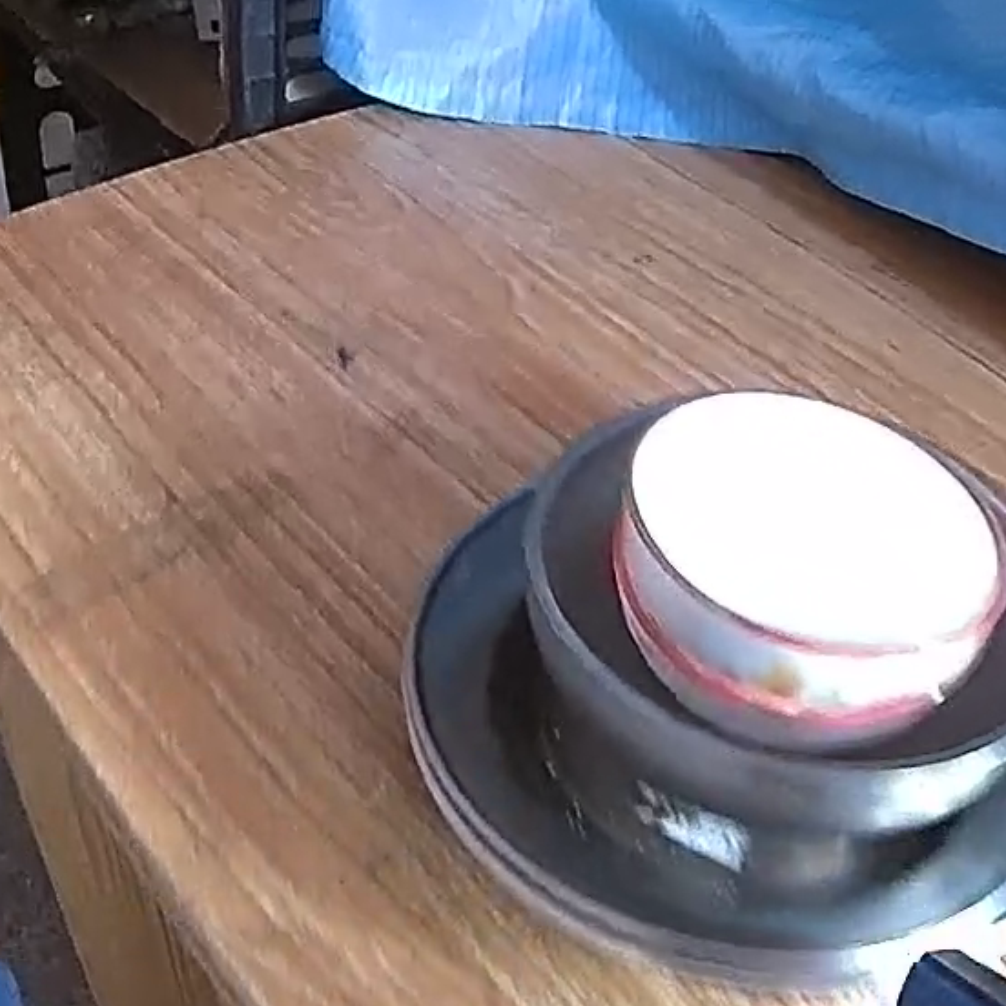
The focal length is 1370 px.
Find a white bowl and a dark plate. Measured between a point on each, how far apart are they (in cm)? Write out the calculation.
White bowl: at (808, 573), depth ~ 26.9 cm
Dark plate: at (496, 764), depth ~ 28.0 cm
Offset across the image ~ 7.4 cm
Depth offset = 28.0 - 26.9 = 1.1 cm
Straight-line distance = sqrt(offset across the image**2 + depth offset**2) = sqrt(7.4**2 + 1.1**2) = 7.5 cm
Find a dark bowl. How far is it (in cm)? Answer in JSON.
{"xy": [779, 800], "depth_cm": 26.0}
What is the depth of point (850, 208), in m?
0.519
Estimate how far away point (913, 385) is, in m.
0.435
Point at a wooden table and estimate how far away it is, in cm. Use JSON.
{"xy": [168, 401], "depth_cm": 41.3}
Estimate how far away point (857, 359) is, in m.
0.445
